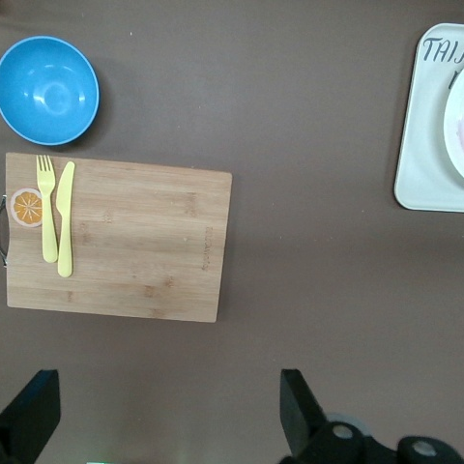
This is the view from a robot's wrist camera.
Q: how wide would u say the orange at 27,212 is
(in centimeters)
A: 4.5 centimeters
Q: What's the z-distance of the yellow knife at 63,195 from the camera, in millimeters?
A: 548 millimeters
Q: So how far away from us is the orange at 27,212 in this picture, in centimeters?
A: 55.0 centimeters
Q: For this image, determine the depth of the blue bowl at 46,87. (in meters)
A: 0.519 meters
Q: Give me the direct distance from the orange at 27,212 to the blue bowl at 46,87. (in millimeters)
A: 179 millimeters
